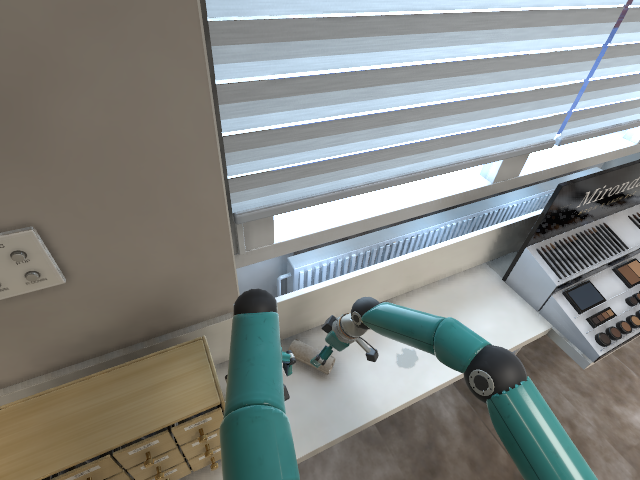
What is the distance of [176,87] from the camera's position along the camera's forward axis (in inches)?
21.51

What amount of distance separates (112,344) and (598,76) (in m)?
1.574

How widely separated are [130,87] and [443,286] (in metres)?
1.123

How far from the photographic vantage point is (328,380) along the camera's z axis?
1009 mm

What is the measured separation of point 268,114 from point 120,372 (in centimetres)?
59.3

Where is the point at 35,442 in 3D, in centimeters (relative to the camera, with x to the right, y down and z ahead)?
(-48.7, 34.6, 62.0)

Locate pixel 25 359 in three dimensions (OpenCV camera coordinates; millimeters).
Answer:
(-601, 244, 740)

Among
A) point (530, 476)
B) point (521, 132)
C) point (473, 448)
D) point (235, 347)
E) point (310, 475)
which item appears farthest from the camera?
point (473, 448)

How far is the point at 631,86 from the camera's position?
126.2cm

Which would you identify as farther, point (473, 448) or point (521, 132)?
point (473, 448)

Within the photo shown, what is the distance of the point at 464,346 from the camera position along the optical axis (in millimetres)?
601

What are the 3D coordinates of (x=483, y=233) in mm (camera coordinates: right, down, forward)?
(561, -22, 1243)

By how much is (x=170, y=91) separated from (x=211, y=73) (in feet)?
0.822

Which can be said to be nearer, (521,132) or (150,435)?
(150,435)

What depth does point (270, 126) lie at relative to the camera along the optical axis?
74.9 centimetres

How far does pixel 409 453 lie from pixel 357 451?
220 mm

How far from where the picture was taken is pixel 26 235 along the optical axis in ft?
1.879

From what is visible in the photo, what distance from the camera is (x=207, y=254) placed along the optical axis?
77.9 centimetres

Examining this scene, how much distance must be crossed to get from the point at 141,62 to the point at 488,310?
3.925 feet

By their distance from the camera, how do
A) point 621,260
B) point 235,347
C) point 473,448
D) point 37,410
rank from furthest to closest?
point 473,448 → point 621,260 → point 37,410 → point 235,347

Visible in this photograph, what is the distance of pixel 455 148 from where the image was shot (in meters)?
1.050

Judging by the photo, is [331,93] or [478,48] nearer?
[331,93]

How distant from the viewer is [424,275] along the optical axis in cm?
124.4
